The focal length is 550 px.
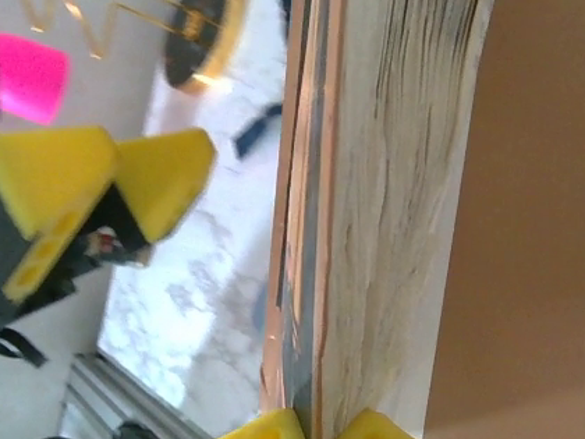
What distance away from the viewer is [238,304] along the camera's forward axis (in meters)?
0.522

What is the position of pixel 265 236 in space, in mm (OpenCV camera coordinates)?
(-25, 16, 509)

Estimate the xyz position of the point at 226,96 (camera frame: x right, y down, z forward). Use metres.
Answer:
(-0.072, -0.135, 0.610)

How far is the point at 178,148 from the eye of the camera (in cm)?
27.3

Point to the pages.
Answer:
(407,173)

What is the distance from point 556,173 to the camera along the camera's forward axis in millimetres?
158

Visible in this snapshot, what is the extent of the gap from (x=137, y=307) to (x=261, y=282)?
25.4 centimetres

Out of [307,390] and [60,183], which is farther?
[60,183]

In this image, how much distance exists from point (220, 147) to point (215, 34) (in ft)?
0.423

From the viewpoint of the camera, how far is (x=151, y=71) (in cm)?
83.4

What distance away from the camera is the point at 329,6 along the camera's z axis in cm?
7.2

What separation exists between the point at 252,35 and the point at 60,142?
0.453 m

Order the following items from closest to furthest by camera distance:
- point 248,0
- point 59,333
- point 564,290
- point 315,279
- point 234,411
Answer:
point 315,279, point 564,290, point 234,411, point 248,0, point 59,333

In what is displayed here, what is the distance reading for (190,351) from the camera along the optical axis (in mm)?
573

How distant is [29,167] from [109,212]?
11.7 centimetres

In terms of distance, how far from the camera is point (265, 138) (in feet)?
1.761

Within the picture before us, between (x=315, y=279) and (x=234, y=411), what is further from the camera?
(x=234, y=411)

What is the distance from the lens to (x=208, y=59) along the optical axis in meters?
0.620
